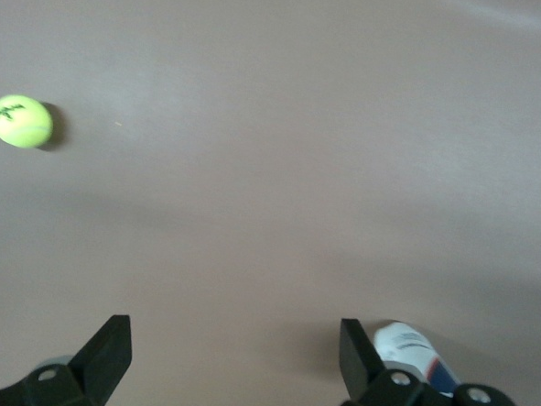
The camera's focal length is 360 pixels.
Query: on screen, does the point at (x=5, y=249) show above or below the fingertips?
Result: Above.
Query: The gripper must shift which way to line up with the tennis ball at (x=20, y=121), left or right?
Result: Left.
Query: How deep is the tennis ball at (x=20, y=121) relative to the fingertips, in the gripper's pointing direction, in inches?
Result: ~11.9 in.
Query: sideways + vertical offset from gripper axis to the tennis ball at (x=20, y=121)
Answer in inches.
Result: Left 11.7 in / up 5.6 in.
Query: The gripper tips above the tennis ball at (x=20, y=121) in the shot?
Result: No.
